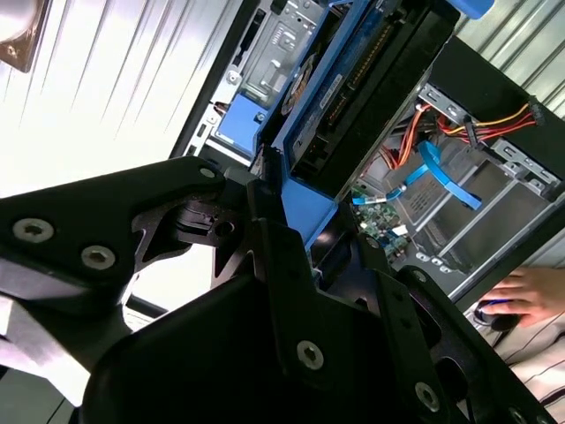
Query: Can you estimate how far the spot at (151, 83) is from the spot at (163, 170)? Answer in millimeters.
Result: Approximately 402 millimeters
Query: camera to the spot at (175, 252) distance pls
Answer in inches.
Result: Approximately 4.0 inches
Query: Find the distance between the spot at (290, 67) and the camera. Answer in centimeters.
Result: Approximately 28.1 centimeters
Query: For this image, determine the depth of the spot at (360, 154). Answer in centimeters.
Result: Approximately 13.4 centimeters
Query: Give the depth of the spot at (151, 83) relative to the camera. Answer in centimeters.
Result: Approximately 44.5 centimeters
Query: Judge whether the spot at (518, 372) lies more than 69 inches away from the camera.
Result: No
